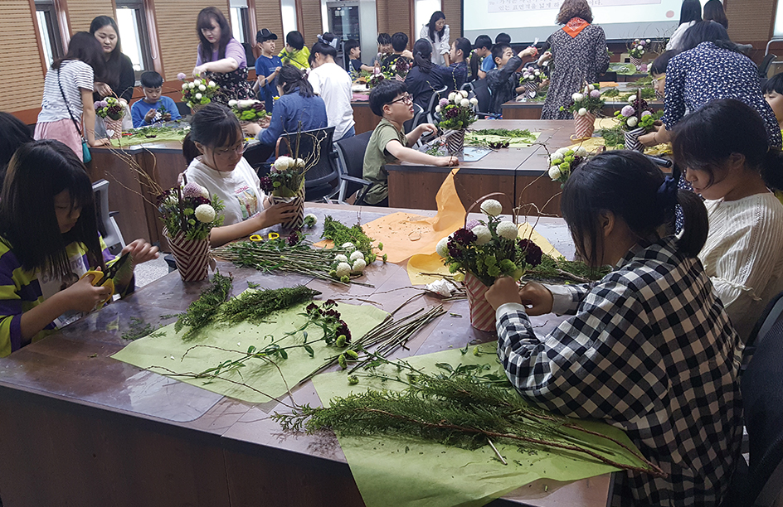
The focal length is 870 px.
How far is the green paper sheet at (241, 340) from me, looking through this camera?
A. 4.34m
B. 0.99m
C. 2.07m
D. 9.09m
C
How far does the camera sit from the boy wearing glasses at (393, 139)?
A. 3.93m
B. 2.57m
A
Tell me how far into the scene the striped paper vase at (479, 304) sits, measured from the camera.
A. 4.35m
B. 2.05m
C. 0.97m
D. 0.46m
B
From where the camera is, is the pair of scissors at (108, 276) the more distant one compared to the flower arrangement at (488, 248)?
A. Yes
B. No
A
Q: distance between the surface at (12, 319) and the flower arrangement at (488, 248)?
A. 0.57m
B. 1.64m
C. 1.16m
D. 0.82m
C
Could you tell me how far apart the pair of scissors at (108, 276) and the green paper sheet at (241, 340) really are?
A. 0.50m
B. 0.96m
A
